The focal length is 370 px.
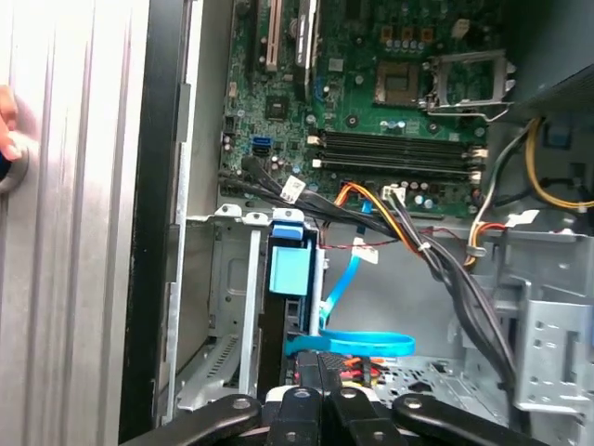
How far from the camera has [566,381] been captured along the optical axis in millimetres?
199

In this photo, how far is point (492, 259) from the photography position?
1.006 feet

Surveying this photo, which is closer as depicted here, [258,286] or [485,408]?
[258,286]

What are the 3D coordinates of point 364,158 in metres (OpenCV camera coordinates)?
(0.063, -0.062, 0.334)

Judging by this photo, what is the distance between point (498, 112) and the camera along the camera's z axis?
1.036 feet

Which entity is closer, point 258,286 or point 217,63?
point 258,286

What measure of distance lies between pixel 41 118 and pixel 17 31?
94 millimetres

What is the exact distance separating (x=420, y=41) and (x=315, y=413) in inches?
13.52

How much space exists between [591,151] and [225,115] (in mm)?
347

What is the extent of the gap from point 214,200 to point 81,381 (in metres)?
0.239

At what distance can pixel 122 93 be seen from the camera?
14.73 inches

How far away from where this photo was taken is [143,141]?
193 mm

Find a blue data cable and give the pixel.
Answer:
[352, 345]

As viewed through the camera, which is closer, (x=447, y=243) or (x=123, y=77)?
(x=447, y=243)

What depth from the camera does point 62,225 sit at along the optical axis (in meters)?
0.379

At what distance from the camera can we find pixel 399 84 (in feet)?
1.115

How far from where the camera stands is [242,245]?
36.5 cm

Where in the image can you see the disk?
[286, 269]

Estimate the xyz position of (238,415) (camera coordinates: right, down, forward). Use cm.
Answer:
(-1.5, 5.2, 10.0)
